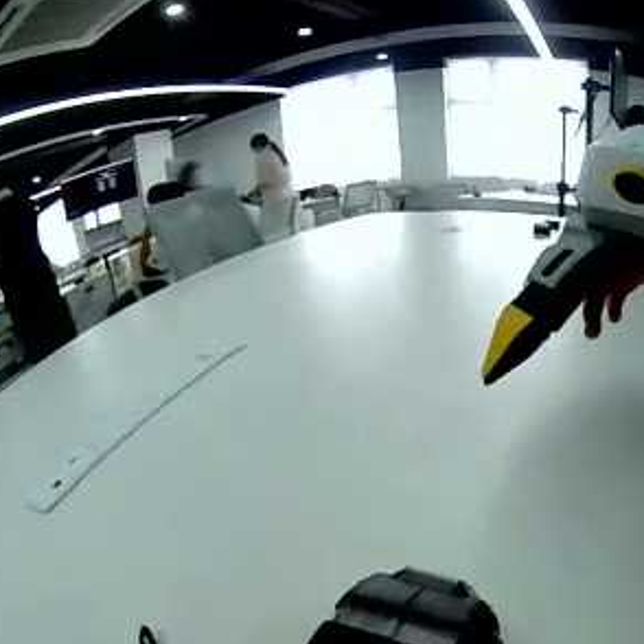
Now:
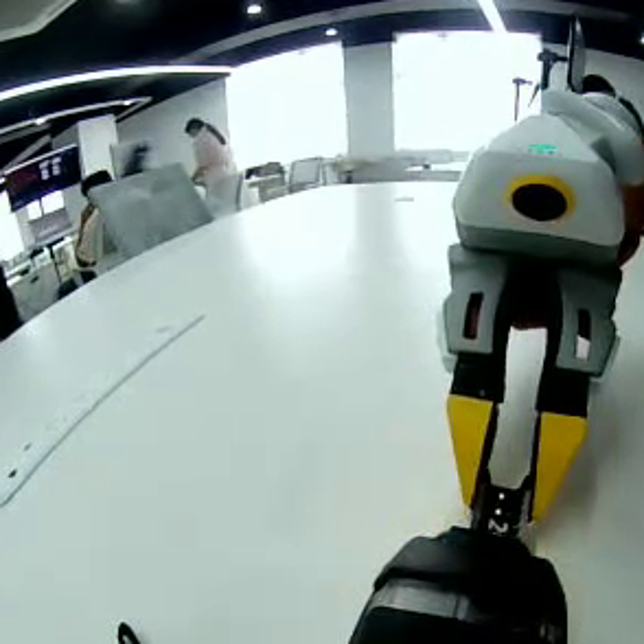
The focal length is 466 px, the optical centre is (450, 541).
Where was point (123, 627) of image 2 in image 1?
[144, 629]
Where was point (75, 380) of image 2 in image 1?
[124, 392]
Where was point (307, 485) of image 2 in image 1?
[328, 510]
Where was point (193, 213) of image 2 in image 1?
[247, 233]
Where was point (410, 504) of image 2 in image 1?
[421, 535]
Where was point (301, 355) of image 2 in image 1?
[337, 384]
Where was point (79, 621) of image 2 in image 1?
[106, 622]
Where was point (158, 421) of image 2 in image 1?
[198, 440]
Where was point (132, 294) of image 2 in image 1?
[185, 312]
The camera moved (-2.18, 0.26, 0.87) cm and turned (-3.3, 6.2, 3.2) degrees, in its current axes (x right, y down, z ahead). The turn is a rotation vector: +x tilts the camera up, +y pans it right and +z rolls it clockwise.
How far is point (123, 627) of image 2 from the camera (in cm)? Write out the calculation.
In image 1: (144, 629)
Lens distortion: too large to triangulate
Depth by eye: about 16.9 cm
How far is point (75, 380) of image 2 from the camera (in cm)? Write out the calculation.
In image 1: (124, 392)
Lens distortion: too large to triangulate
Depth by eye: about 34.1 cm
